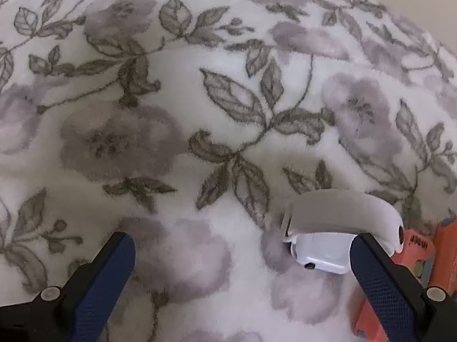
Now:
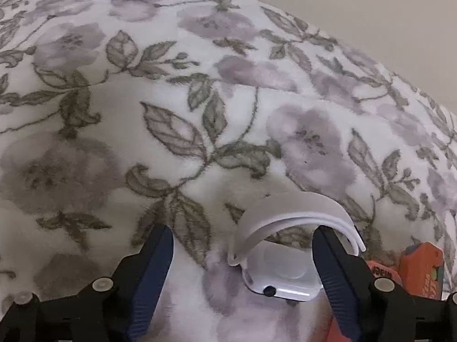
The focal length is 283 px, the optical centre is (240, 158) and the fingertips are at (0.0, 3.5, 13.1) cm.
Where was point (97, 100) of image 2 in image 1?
[155, 68]
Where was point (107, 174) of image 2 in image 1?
[170, 140]
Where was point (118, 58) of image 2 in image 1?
[172, 25]
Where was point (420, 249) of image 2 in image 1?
[455, 222]
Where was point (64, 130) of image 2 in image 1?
[125, 98]
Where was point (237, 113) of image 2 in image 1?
[293, 80]
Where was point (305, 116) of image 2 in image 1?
[356, 85]
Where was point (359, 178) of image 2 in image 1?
[405, 148]
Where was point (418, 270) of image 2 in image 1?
[451, 243]
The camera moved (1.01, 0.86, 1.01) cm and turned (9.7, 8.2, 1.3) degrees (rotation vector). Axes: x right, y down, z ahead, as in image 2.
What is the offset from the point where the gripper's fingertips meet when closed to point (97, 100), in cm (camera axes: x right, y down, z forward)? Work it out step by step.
Match in image 1: (155, 68)
Lens distortion: large, but it mostly cancels out here
With the camera's turn undone = (155, 68) rotated by (-9.7, -8.2, -1.3) degrees = (111, 118)
Shift in y = 118 − 100 = 18 px
Pixels from centre = 118 − 158 = -40 px
Depth = (focal length × move down − pixels from centre × move ahead) ÷ shift = (283 × 0.86 − (-40) × 1.01) ÷ 18 = (243.38 − (-40.4)) ÷ 18 = 283.78 ÷ 18 = 15.8 cm
Right of the camera ≈ -9.0 cm
Down from the camera ≈ -3.6 cm
From the fingertips = (right, down, depth) − fingertips = (-9.0, -3.6, 15.8) − (0.0, 3.5, 13.1) = (-9.0, -7.1, 2.7) cm
Between the fingers? no
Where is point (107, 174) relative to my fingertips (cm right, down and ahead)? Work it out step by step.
Match in image 1: (170, 140)
Lens distortion: too large to triangulate
Estimated depth ≈ 14.1 cm
Right of the camera ≈ -7.2 cm
Down from the camera ≈ 0.9 cm
From the fingertips = (right, down, depth) − fingertips = (-7.2, 0.9, 14.1) − (0.0, 3.5, 13.1) = (-7.2, -2.6, 1.0) cm
Between the fingers? no
